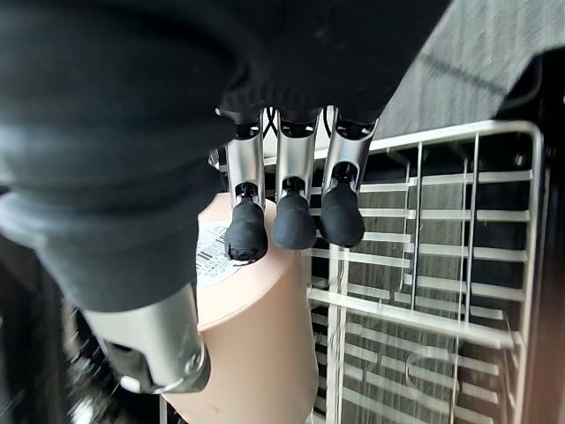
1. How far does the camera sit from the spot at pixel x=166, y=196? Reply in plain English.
The spot at pixel x=166, y=196 is at a depth of 5.5 cm.
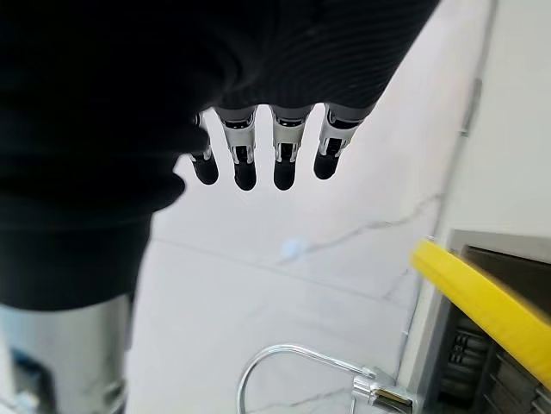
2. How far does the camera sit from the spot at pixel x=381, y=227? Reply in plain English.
The spot at pixel x=381, y=227 is at a depth of 55.8 cm.
